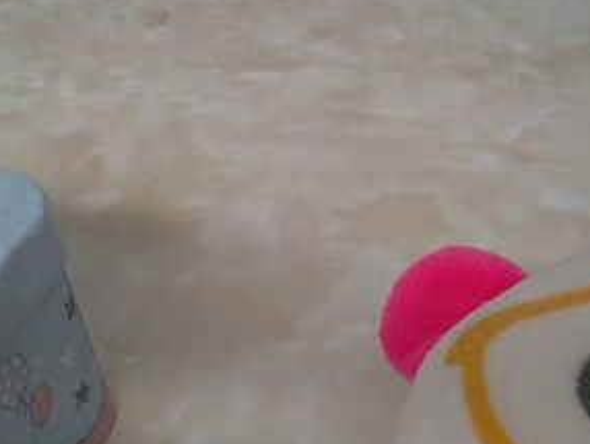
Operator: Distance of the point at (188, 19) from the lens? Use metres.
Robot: 0.384
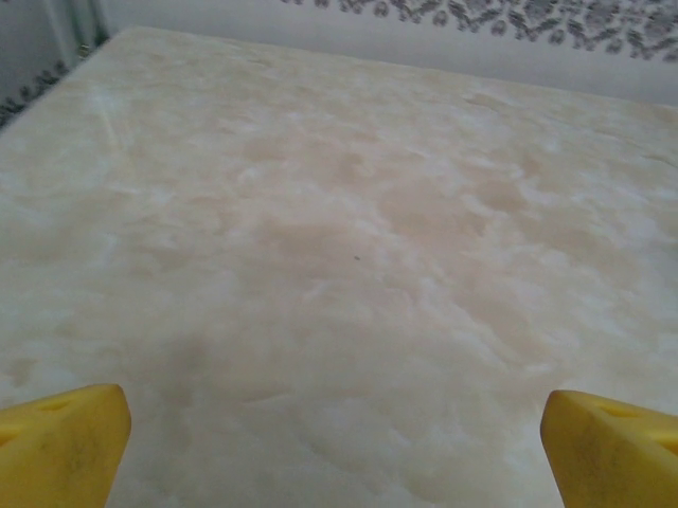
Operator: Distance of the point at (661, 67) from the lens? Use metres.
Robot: 0.424
